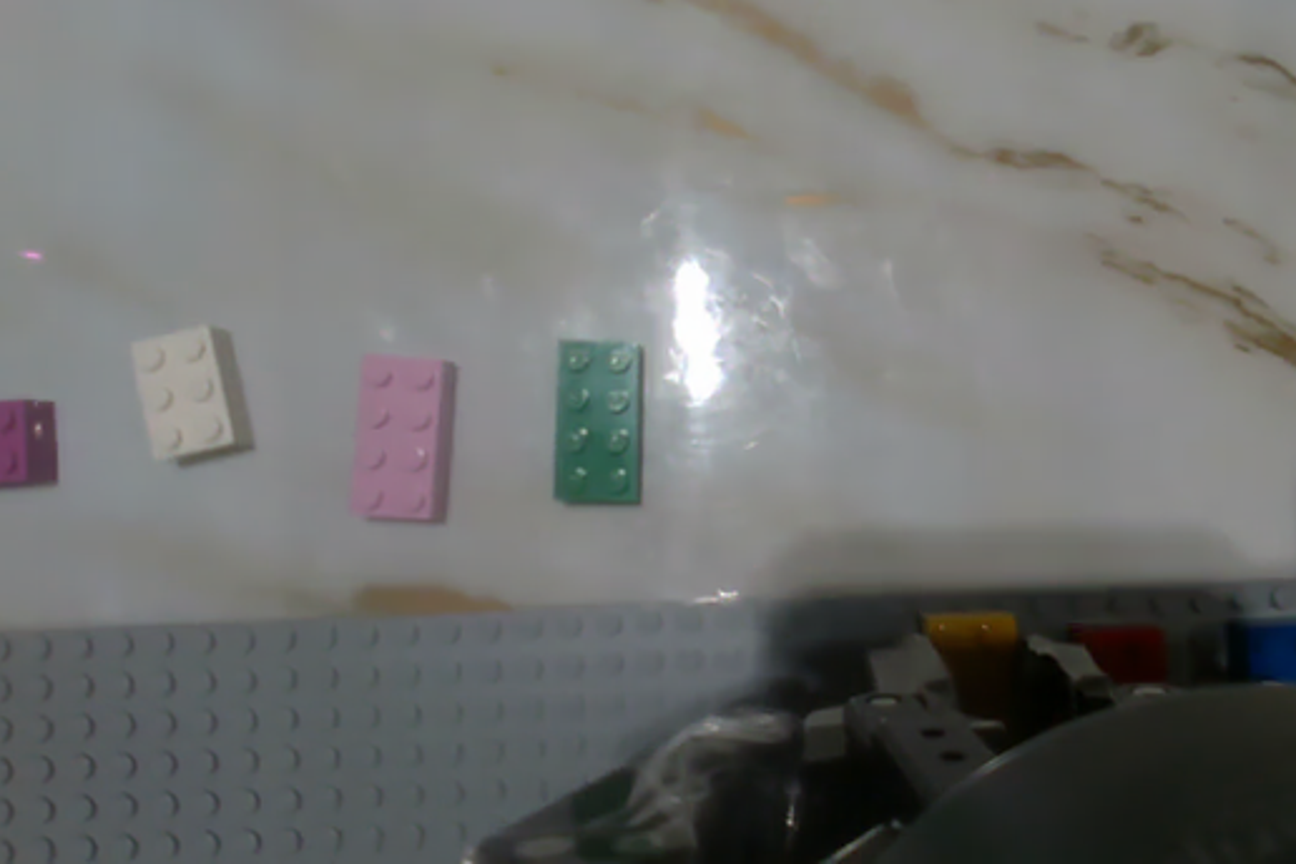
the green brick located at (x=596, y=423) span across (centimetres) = 1.7
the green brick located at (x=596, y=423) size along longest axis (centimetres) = 3.2
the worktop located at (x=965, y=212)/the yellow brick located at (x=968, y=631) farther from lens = worktop
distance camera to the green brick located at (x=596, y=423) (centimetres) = 22.5
